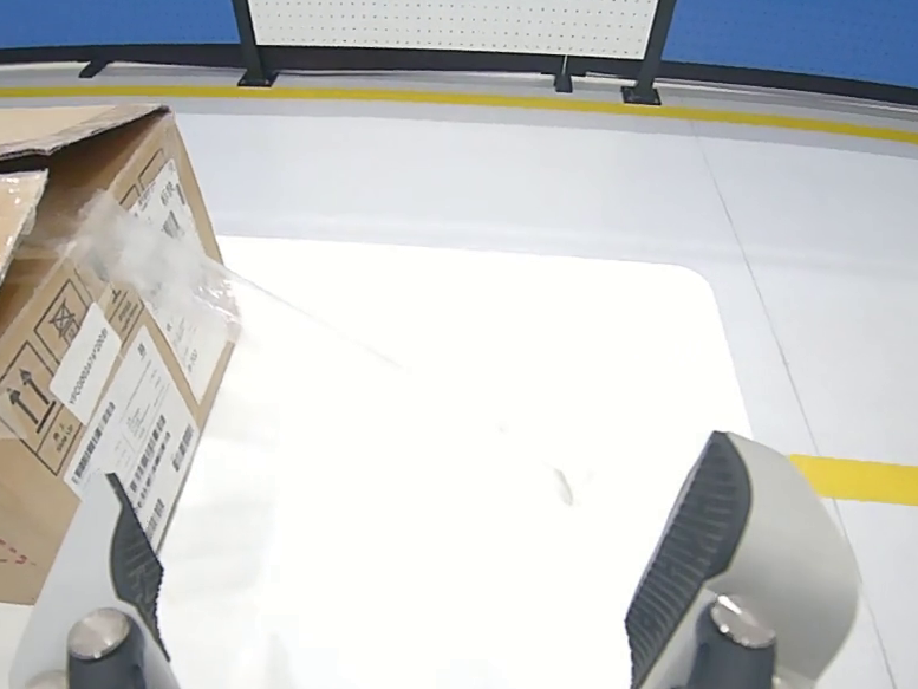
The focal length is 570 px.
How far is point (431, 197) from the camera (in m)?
1.717
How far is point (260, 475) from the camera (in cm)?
36.5
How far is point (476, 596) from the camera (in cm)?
31.7
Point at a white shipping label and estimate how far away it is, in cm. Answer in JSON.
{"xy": [90, 359], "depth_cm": 25.7}
